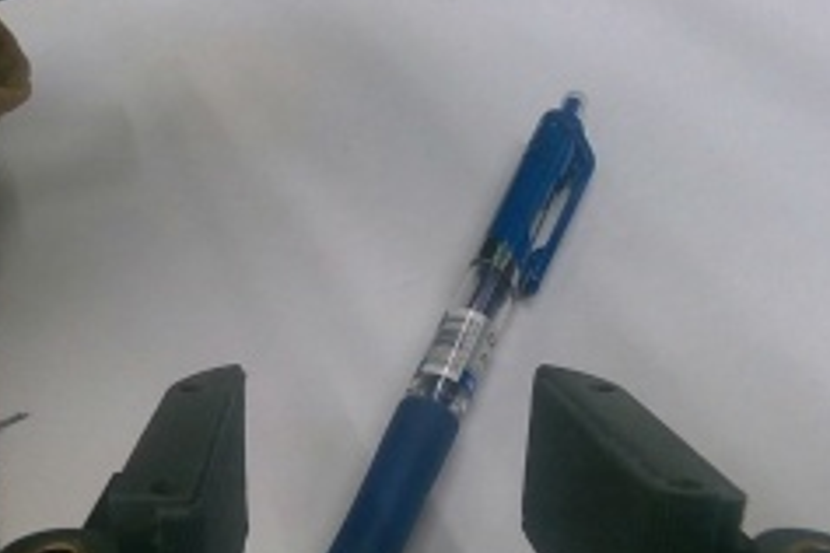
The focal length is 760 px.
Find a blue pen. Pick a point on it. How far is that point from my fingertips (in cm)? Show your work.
Where the fingertips would meet: pixel (364, 421), depth: about 11.2 cm
Blue pen: pixel (555, 173), depth: about 17.1 cm
Ahead = object depth - fingertip depth = 17.1 - 11.2 = 5.9 cm
Right of the fingertips: about 4.7 cm
Down from the fingertips: about -5.2 cm
Total distance = sqrt(ahead^2 + right^2 + down^2) = sqrt(5.9^2 + 4.7^2 + (-5.2)^2) = 9.2 cm
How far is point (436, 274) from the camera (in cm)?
17.0
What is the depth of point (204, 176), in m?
0.208
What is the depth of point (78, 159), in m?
0.224
